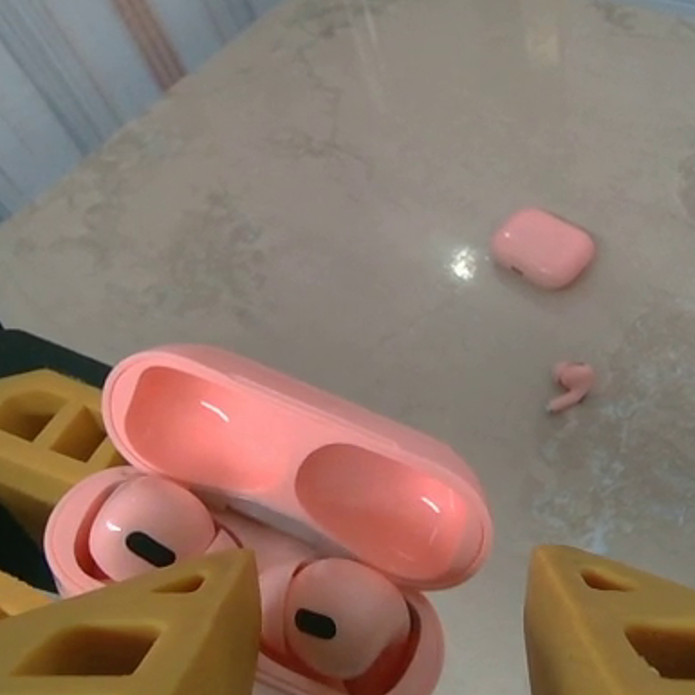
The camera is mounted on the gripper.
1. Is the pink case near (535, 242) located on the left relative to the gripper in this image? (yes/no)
No
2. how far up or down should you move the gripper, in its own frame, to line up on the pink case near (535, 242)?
0.079m down.
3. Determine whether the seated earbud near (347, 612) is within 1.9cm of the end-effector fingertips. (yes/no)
Yes
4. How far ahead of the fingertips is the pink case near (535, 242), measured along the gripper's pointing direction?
Roughly 0.343m.
